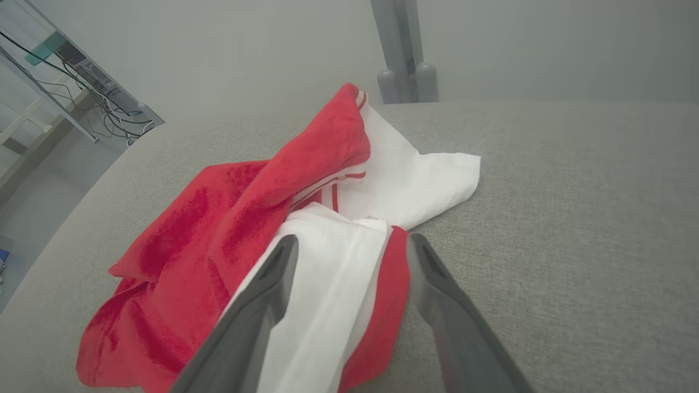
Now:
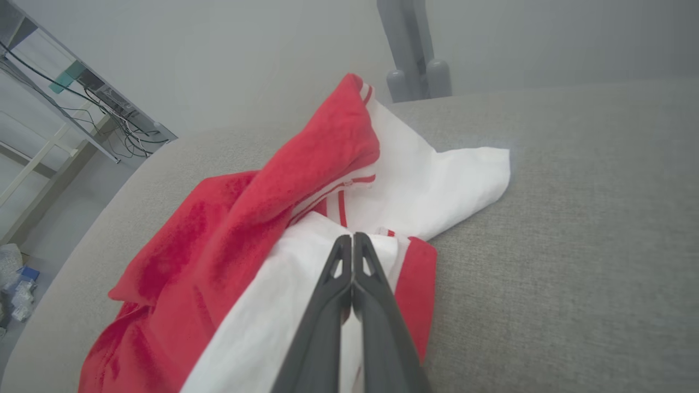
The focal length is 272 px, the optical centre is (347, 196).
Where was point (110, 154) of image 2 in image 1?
[88, 133]
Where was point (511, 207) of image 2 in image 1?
[478, 205]
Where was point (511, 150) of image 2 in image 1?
[482, 157]
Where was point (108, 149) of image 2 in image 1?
[86, 127]
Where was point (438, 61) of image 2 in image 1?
[426, 65]
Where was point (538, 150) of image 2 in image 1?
[505, 158]
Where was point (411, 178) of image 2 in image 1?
[396, 176]
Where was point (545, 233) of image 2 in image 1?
[503, 228]
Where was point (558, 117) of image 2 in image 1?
[525, 129]
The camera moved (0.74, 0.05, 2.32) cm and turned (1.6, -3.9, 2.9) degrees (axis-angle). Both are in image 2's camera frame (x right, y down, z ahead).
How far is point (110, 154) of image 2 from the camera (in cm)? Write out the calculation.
In image 1: (88, 133)
Lens distortion: too large to triangulate
Estimated depth ≈ 130.7 cm
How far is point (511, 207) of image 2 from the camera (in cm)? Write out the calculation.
In image 1: (478, 205)
Lens distortion: small
Without the rotation = (478, 205) rotated by (-1.6, 3.9, -2.9) degrees = (502, 206)
Shift in x = 502 − 511 = -9 px, too small to triangulate
Estimated depth ≈ 16.0 cm
